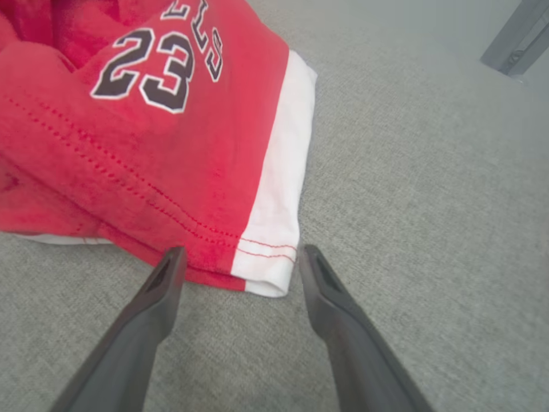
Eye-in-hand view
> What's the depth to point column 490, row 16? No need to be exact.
43 centimetres
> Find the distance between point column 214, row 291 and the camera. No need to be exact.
10 centimetres
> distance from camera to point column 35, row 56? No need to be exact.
8 centimetres
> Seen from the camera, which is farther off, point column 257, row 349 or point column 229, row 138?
point column 229, row 138
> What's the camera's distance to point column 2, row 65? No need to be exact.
7 centimetres
